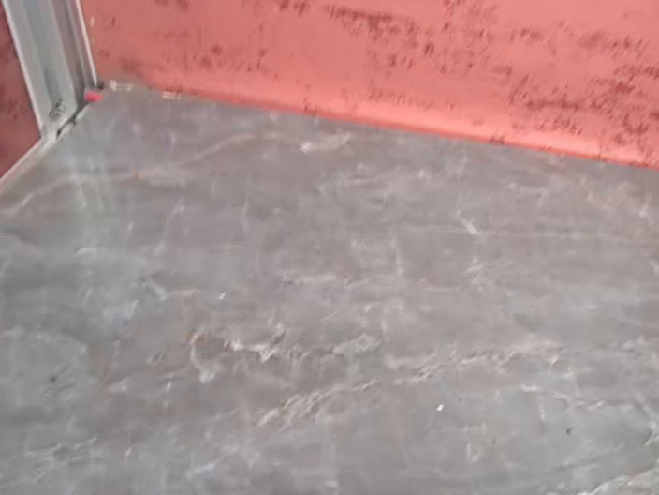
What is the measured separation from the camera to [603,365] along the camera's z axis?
0.875 ft

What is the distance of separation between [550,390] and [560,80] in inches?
9.33

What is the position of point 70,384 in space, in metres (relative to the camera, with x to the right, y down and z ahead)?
(-0.100, 0.052, 0.256)

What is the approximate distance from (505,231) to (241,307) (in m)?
0.150

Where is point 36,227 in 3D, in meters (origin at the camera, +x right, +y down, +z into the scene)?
(-0.142, -0.006, 0.333)

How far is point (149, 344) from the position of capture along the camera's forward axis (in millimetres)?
273

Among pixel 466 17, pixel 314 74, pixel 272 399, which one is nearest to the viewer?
pixel 272 399

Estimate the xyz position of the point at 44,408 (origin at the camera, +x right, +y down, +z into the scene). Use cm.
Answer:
(-10.7, 5.9, 24.7)

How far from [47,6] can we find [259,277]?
25.3 centimetres

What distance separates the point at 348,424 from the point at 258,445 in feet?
0.115

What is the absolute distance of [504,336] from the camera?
0.919ft

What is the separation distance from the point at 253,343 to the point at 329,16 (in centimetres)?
24.2

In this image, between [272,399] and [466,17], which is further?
[466,17]

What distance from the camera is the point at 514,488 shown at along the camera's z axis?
0.719ft

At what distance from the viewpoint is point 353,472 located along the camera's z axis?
224 millimetres

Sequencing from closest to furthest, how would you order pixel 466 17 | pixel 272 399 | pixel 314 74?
pixel 272 399 → pixel 466 17 → pixel 314 74

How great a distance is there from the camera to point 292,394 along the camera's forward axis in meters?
0.253

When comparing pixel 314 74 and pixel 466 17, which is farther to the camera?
pixel 314 74

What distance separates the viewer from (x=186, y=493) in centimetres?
21.8

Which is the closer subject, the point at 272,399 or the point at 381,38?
the point at 272,399

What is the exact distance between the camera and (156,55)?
479mm

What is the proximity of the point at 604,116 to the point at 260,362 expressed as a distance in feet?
0.979

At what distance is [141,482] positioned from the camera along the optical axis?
0.222m
